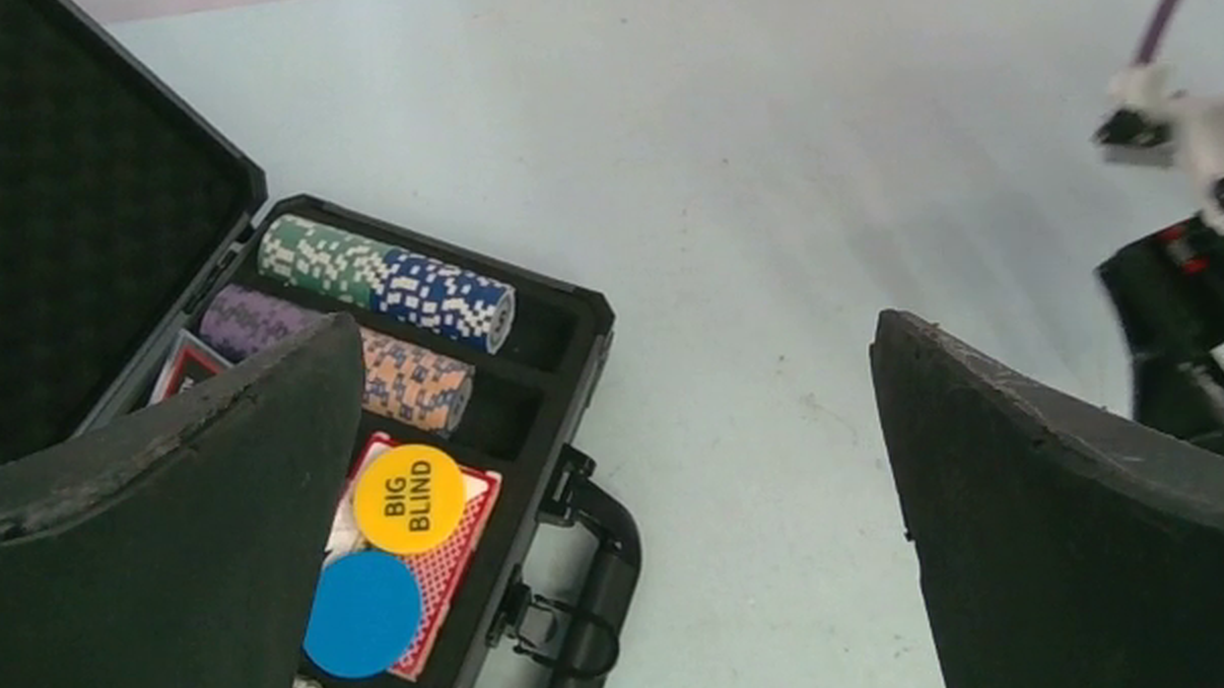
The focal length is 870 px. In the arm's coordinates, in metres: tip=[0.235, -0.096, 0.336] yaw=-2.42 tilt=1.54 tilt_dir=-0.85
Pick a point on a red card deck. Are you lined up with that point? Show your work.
Red card deck: pixel (453, 551)
Spot straight below the gripper: (570, 683)
Gap right in the image ≈ -0.055 m
Gap up in the image ≈ 0.046 m
Image right, in the arm's axes = (cos(yaw), sin(yaw)) = (cos(-2.42), sin(-2.42)) = (-0.751, -0.661)
Image up, in the arm's axes = (-sin(yaw), cos(yaw)) = (0.661, -0.751)
Move = gap right · image right + gap up · image up = -0.055 · (-0.751, -0.661) + 0.046 · (0.661, -0.751) = (0.072, 0.002) m
Target = tip + move = (0.235, -0.096) + (0.072, 0.002) = (0.307, -0.094) m
Distance to move = √(0.072² + 0.002²) = 0.072 m
Lined up (within 0.02 m)? 0.072 ≥ 0.02, so no
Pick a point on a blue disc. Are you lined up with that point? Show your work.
Blue disc: pixel (364, 615)
Spot straight below the gripper: (570, 683)
Gap right in the image ≈ -0.088 m
Gap up in the image ≈ 0.016 m
Image right, in the arm's axes = (cos(yaw), sin(yaw)) = (cos(-2.42), sin(-2.42)) = (-0.751, -0.661)
Image up, in the arm's axes = (-sin(yaw), cos(yaw)) = (0.661, -0.751)
Move = gap right · image right + gap up · image up = -0.088 · (-0.751, -0.661) + 0.016 · (0.661, -0.751) = (0.077, 0.046) m
Target = tip + move = (0.235, -0.096) + (0.077, 0.046) = (0.312, -0.050) m
Distance to move = √(0.077² + 0.046²) = 0.090 m
Lined up (within 0.02 m)? 0.090 ≥ 0.02, so no
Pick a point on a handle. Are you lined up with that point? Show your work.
Handle: pixel (589, 599)
Spot straight below the gripper: (570, 683)
Gap right in the image ≈ 0.008 m
Gap up in the image ≈ 0.036 m
Image right, in the arm's axes = (cos(yaw), sin(yaw)) = (cos(-2.42), sin(-2.42)) = (-0.751, -0.661)
Image up, in the arm's axes = (-sin(yaw), cos(yaw)) = (0.661, -0.751)
Move = gap right · image right + gap up · image up = 0.008 · (-0.751, -0.661) + 0.036 · (0.661, -0.751) = (0.018, -0.032) m
Target = tip + move = (0.235, -0.096) + (0.018, -0.032) = (0.253, -0.128) m
Distance to move = √(0.018² + (-0.032)²) = 0.037 m
Lined up (within 0.02 m)? 0.037 ≥ 0.02, so no
